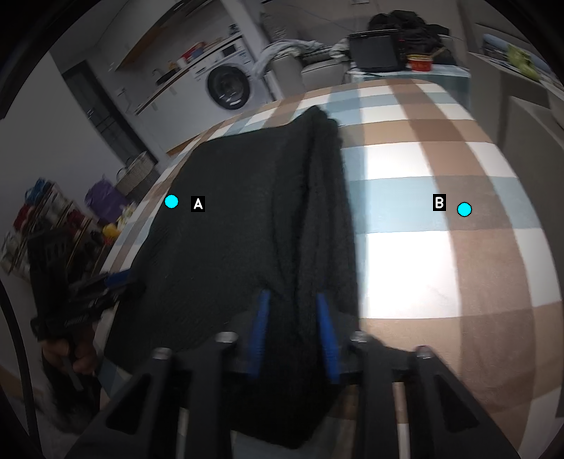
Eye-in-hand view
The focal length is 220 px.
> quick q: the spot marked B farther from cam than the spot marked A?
nope
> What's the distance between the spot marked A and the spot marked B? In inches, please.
14.0
